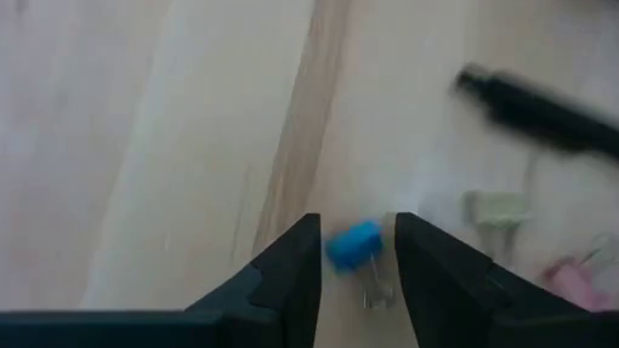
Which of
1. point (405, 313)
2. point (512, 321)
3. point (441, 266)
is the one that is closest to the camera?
point (512, 321)

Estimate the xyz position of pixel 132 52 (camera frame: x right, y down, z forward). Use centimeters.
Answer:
(-5.5, -3.8, 12.2)

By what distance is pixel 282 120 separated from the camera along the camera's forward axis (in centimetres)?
11.9

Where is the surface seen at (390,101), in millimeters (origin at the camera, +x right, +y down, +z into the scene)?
(25, -22, 119)

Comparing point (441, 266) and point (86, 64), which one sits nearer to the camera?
point (441, 266)

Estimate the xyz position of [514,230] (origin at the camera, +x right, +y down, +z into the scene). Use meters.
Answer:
(0.061, 0.017, 0.115)

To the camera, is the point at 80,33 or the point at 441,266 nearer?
the point at 441,266

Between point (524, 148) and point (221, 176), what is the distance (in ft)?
0.303

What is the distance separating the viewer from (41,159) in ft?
0.394

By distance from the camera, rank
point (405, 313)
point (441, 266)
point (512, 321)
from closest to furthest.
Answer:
1. point (512, 321)
2. point (441, 266)
3. point (405, 313)

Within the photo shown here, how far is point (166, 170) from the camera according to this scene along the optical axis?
11.9 cm

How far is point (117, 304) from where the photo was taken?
11.6cm

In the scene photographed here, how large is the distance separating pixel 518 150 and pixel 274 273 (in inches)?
3.44

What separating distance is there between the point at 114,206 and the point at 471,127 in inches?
4.32

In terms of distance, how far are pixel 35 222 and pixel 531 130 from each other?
0.150 metres

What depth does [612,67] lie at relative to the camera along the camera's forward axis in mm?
118

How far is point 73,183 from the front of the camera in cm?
11.9

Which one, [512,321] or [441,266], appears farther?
[441,266]

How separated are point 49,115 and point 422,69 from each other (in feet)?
0.379

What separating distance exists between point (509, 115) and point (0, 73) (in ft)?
0.510

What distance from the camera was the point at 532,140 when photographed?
0.117m

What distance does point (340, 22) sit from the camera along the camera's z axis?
0.121m

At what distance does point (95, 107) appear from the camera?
121mm
